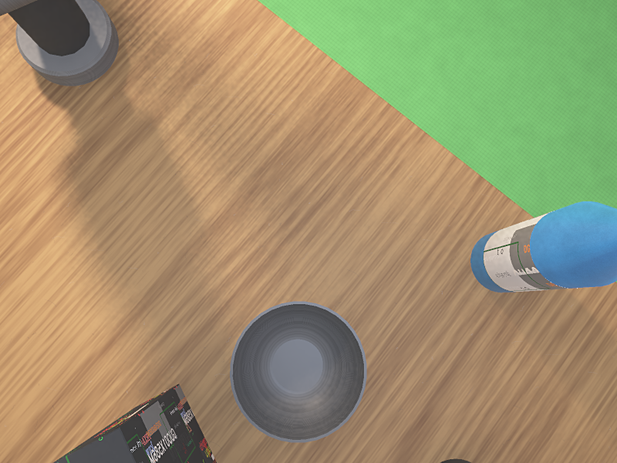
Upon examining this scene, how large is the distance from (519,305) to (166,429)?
0.432 metres

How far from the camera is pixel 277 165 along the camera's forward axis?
2.035ft

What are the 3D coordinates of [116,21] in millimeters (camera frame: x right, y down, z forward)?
(-250, -273, 639)

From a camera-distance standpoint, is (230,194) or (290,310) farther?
(230,194)

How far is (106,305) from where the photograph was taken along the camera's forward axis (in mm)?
584

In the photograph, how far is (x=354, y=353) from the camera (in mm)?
555

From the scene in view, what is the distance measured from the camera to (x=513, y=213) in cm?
62.6

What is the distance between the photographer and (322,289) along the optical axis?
0.599 m

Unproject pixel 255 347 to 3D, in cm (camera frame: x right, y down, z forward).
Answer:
(-6.1, 13.4, 56.8)

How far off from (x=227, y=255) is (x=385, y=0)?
1227 mm

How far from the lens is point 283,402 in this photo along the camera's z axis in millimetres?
568

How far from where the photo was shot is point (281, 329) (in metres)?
0.580

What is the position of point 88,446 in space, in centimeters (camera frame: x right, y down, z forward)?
(-16.3, 15.9, 36.3)

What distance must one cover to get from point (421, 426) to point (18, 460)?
18.25 inches

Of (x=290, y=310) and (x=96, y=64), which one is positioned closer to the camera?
(x=290, y=310)

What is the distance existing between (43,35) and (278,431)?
20.02 inches

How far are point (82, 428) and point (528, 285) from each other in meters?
0.519

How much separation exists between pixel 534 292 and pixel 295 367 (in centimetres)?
31.1

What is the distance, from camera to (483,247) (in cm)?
58.0

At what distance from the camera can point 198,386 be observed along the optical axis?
57.5 cm
